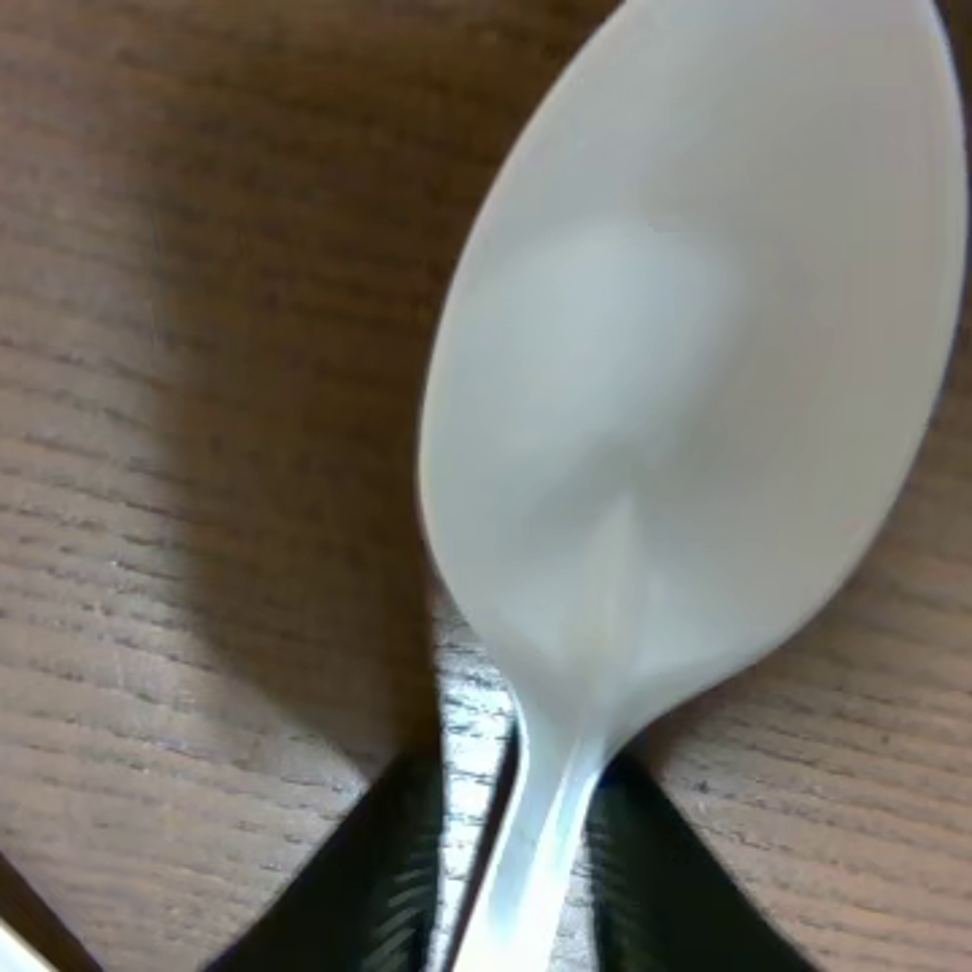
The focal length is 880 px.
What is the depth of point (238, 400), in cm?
7.8
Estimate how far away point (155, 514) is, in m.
0.082
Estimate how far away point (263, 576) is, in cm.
8.4
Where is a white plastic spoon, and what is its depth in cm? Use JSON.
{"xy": [703, 309], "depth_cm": 6.9}
